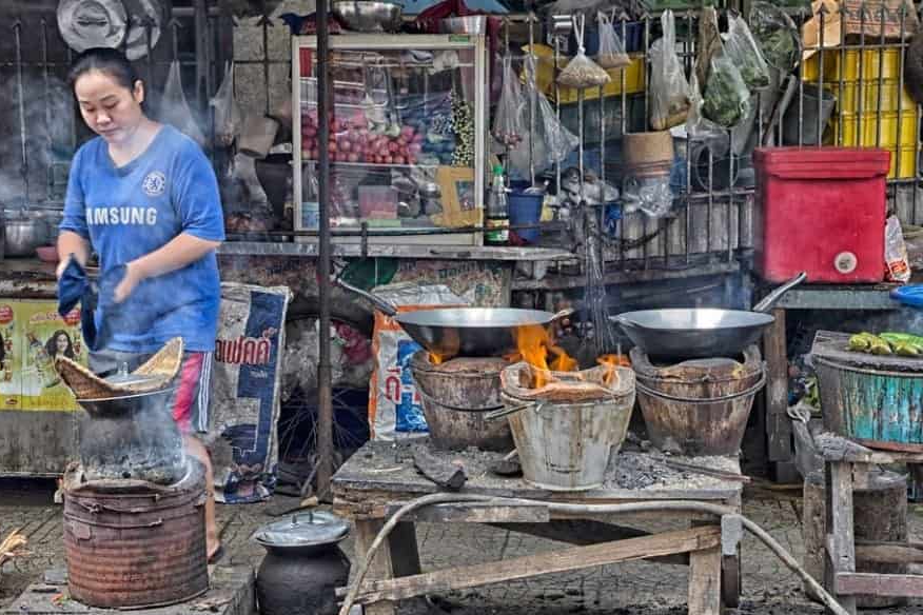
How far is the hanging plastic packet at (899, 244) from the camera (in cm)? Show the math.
Edges: (888, 214), (901, 283)
Actual size ≈ 38.4 cm
Apparent size = √((901 - 888)² + (283 - 214)²) = 70 px
Focal length ≈ 1480 px
Depth = focal length · actual size / apparent size = 1480 · 38.4 / 70 = 811.9 cm
